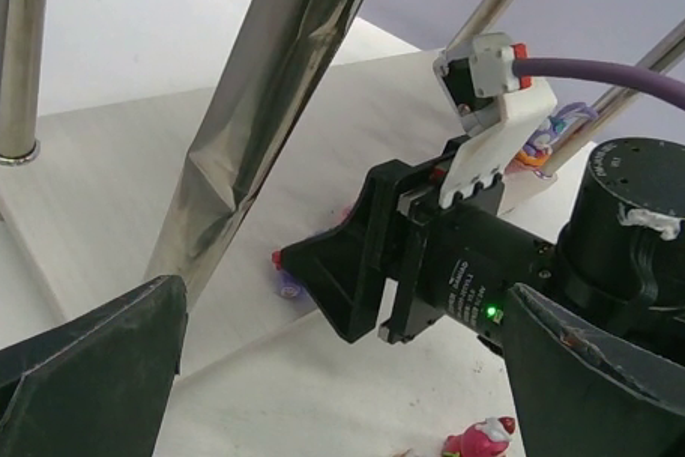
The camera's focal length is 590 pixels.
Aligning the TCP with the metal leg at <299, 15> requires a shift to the left.
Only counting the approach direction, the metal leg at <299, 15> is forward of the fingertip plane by 46 mm.
